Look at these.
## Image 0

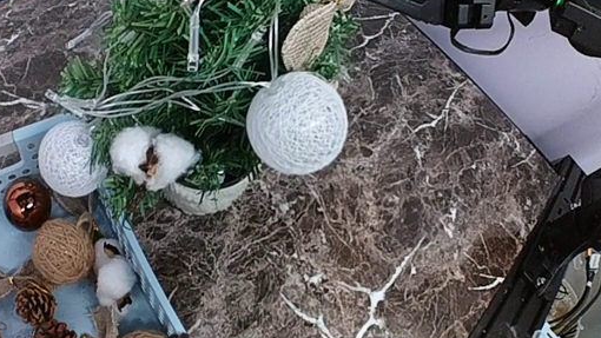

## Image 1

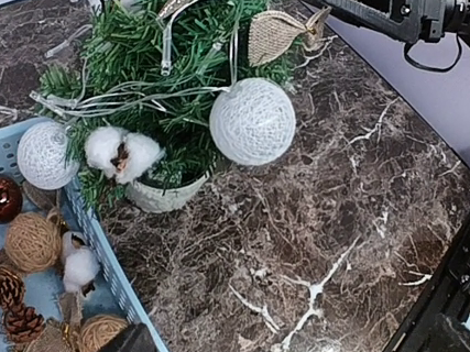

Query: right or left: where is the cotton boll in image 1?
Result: Left.
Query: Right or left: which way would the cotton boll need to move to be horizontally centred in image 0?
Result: Right.
